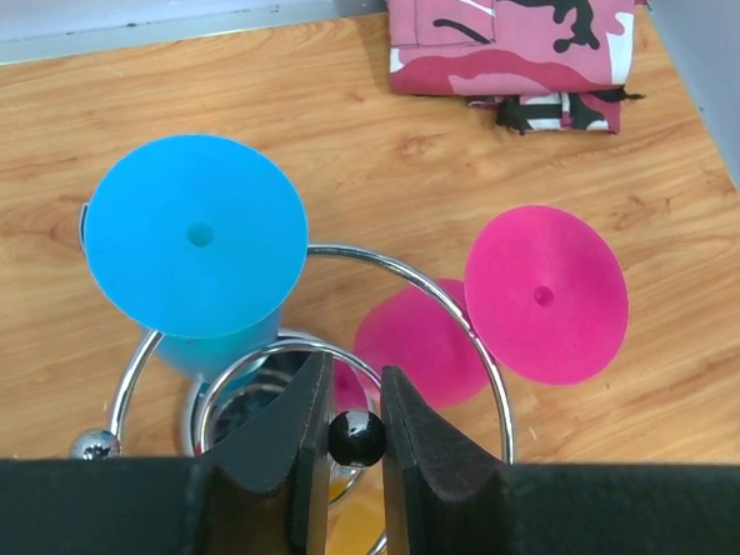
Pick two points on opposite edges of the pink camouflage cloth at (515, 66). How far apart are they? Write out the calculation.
Actual span ~ 22.5 cm
Edge pixels: (390, 66), (630, 66)
Span in the image = 630 - 390 = 240 px
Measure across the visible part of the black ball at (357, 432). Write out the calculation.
Actual span ~ 1.2 cm
Edge pixels: (357, 410), (357, 466)
Span in the image = 466 - 410 = 56 px
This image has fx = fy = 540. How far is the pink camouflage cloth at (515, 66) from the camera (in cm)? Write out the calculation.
Depth = focal length * actual span / span in the image = 540 * 22.5 / 240 = 50.6 cm
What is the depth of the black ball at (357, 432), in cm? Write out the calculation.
Depth = focal length * actual span / span in the image = 540 * 1.2 / 56 = 11.6 cm
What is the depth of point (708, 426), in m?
0.510
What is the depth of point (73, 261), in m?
0.409
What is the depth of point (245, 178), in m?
0.193
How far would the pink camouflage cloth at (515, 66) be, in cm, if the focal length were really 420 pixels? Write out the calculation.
Depth = focal length * actual span / span in the image = 420 * 22.5 / 240 = 39.4 cm
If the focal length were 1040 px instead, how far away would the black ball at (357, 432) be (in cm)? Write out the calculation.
Depth = focal length * actual span / span in the image = 1040 * 1.2 / 56 = 22.3 cm
